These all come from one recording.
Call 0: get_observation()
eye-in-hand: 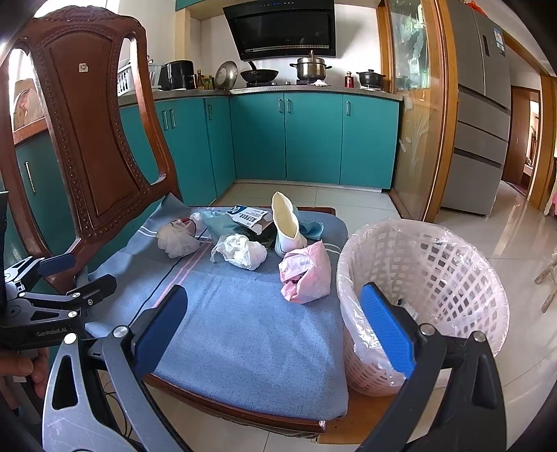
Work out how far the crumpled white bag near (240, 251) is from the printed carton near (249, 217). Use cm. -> 7.3cm
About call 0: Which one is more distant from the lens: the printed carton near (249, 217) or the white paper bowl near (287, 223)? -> the printed carton
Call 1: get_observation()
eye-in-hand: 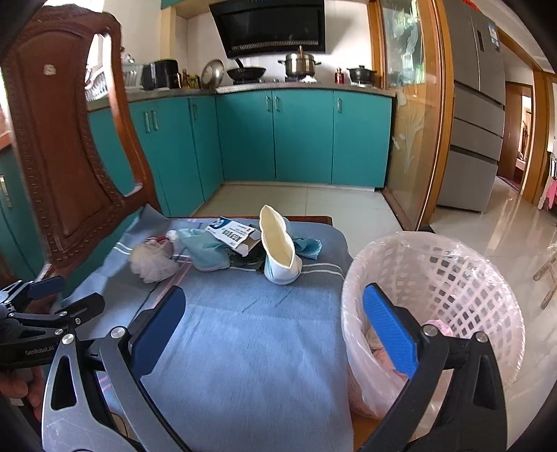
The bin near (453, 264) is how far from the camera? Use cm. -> 26.0cm
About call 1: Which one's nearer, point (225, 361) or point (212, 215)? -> point (225, 361)
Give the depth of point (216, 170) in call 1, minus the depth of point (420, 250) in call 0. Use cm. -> 118.3cm
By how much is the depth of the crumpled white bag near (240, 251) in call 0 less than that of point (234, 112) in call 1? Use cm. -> 105.8cm
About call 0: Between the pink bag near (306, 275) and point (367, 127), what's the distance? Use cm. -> 145.7cm
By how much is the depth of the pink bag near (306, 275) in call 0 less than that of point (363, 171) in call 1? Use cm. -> 122.7cm
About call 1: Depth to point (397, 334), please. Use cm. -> 7.0cm
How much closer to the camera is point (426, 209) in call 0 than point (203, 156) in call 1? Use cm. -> 39.0cm
